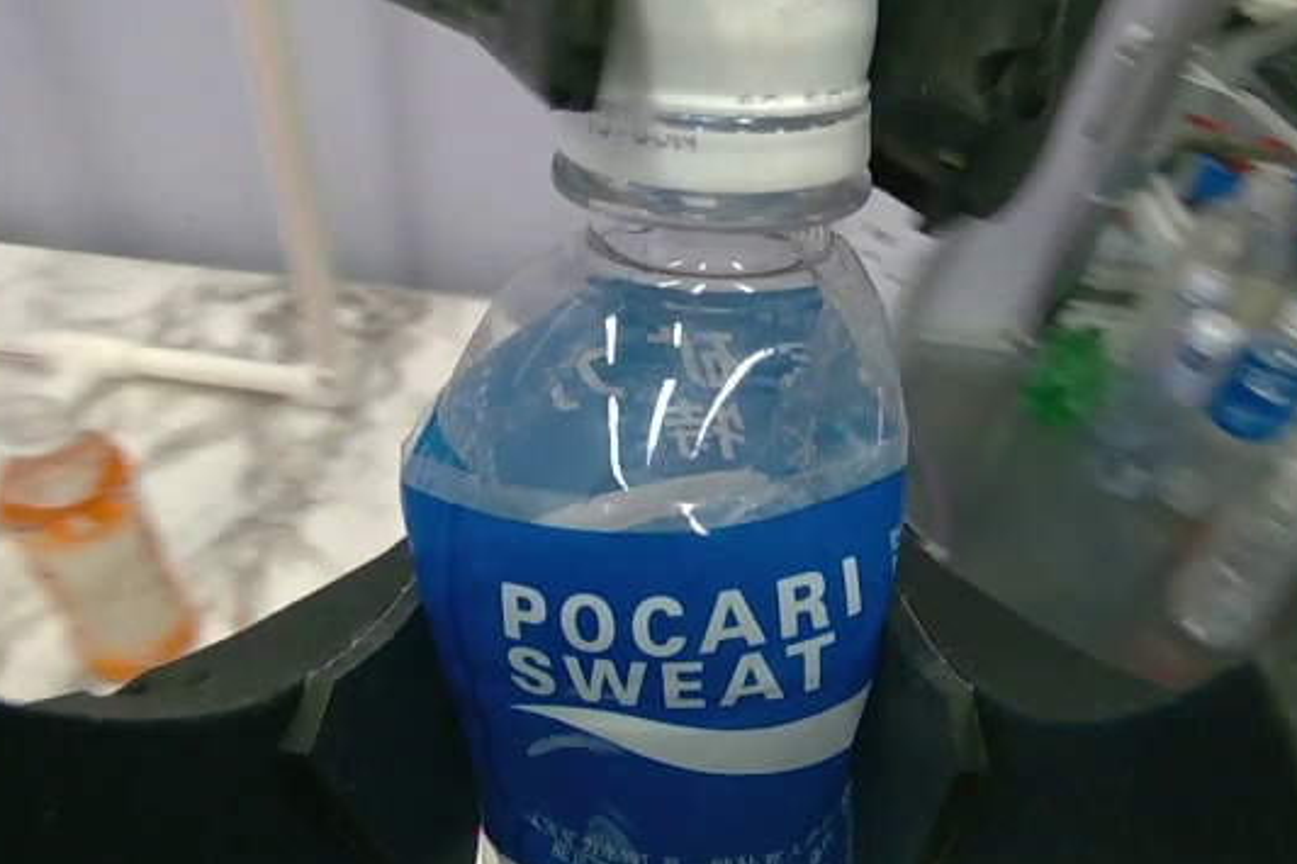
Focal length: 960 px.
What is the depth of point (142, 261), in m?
0.865
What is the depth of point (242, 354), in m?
0.803
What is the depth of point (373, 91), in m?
0.803
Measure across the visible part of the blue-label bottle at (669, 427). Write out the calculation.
Actual size ≈ 5.1 cm
Opposite edges: (422, 427), (906, 427)
Size in pixels = 906 - 422 = 484 px
